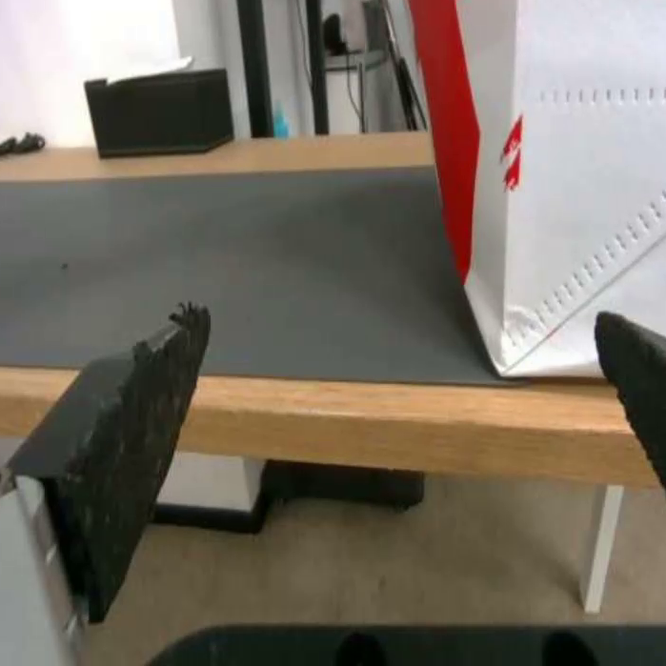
Query: How long is the black tissue box in actual size?
Result: close to 229 millimeters
Query: Give me the range from the camera to the black tissue box.
Result: It's roughly 752 millimeters from the lens.
